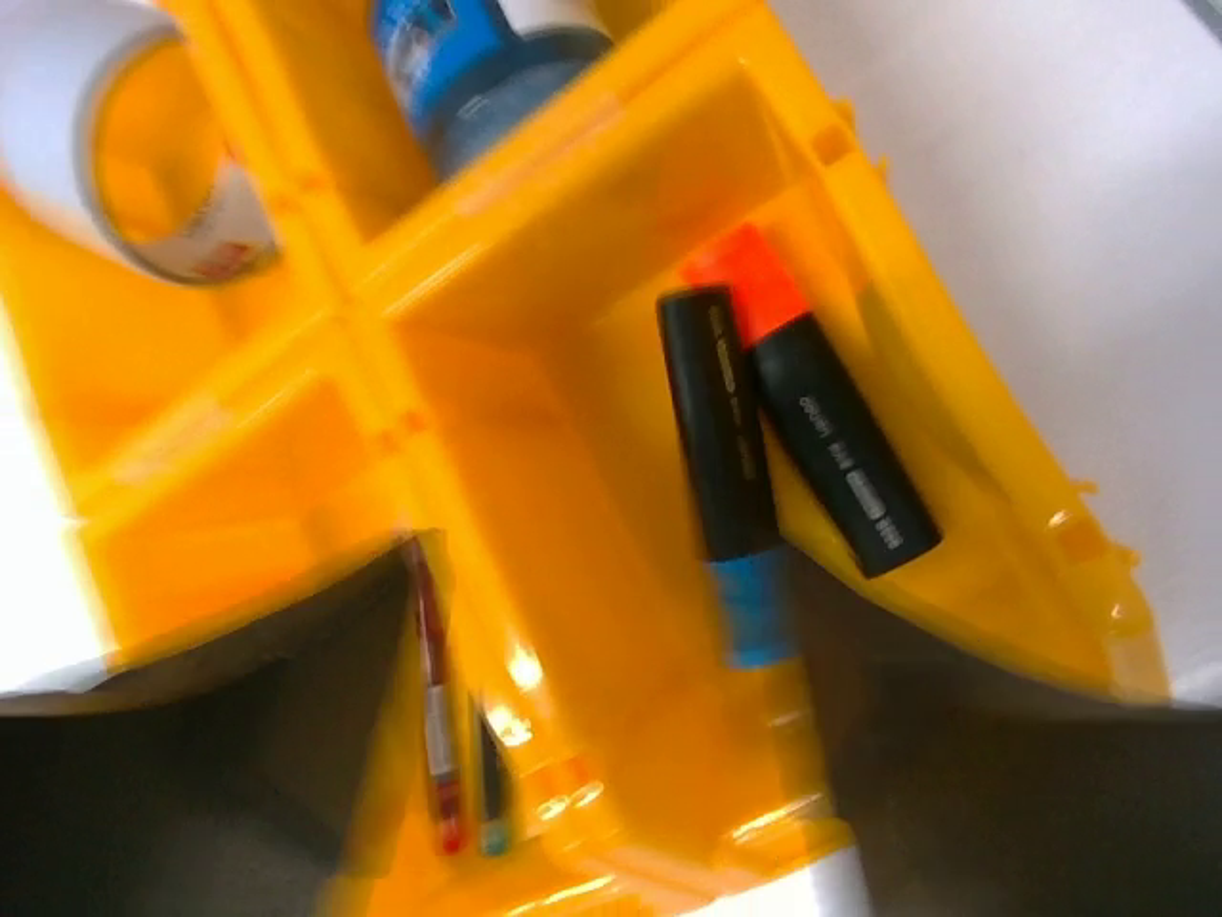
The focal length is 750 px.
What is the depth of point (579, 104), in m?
0.167
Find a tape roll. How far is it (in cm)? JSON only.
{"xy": [65, 52], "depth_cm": 21.4}
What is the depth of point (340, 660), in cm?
12.1
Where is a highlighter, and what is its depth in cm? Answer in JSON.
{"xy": [707, 362], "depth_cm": 21.1}
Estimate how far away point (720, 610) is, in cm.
21.5
